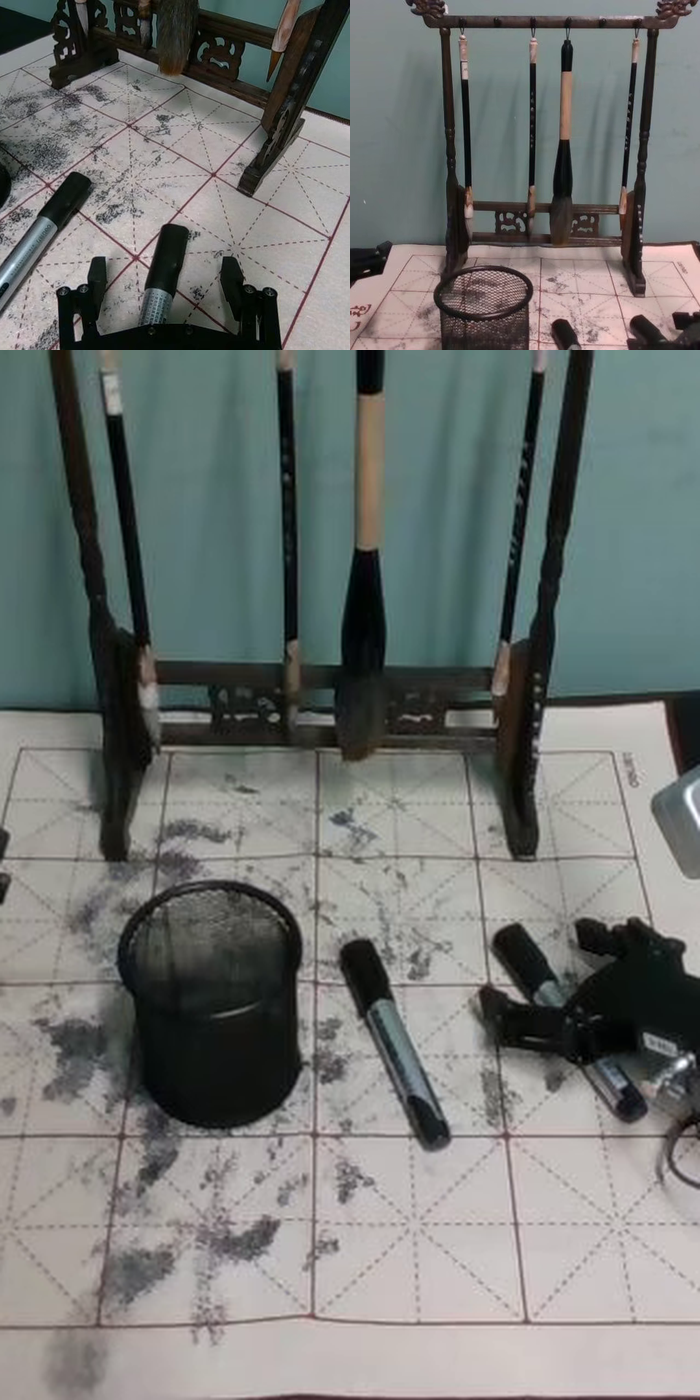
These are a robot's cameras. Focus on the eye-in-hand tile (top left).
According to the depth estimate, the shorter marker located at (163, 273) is 17 centimeters from the camera.
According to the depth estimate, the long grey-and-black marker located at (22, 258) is 17 centimeters from the camera.
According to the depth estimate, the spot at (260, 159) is 22 centimeters from the camera.
